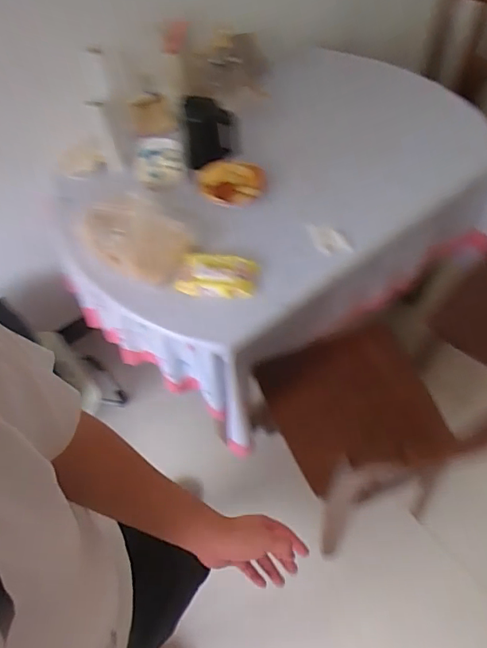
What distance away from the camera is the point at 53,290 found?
1.46 metres

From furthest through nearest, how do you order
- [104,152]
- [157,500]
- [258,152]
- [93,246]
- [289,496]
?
[289,496], [258,152], [104,152], [93,246], [157,500]

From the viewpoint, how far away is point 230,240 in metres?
1.13

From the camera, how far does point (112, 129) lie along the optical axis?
45.24 inches

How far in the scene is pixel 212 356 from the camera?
1.01m

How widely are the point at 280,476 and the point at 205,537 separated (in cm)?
109.0

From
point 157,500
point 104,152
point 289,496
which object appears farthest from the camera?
point 289,496

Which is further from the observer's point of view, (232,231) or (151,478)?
(232,231)

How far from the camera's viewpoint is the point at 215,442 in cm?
166.1

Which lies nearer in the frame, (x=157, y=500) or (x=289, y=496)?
(x=157, y=500)

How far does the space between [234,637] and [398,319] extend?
52.83 inches

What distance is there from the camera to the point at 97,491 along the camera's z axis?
21.42 inches

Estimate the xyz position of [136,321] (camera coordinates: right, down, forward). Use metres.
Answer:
(-0.240, -0.006, 1.034)

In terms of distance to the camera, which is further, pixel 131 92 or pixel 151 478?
pixel 131 92

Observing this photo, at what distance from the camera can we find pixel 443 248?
1.58 meters

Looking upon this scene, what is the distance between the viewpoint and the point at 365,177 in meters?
1.55

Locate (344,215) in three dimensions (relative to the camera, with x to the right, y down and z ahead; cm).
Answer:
(34.9, -37.7, 158.9)

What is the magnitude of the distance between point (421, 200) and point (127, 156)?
975 millimetres

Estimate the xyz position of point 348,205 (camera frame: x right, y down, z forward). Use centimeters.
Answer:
(35.5, -40.2, 155.5)

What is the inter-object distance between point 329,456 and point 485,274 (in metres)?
0.90

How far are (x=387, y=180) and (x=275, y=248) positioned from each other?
0.66 m

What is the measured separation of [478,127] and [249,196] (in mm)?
770

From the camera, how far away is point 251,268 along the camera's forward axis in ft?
3.48
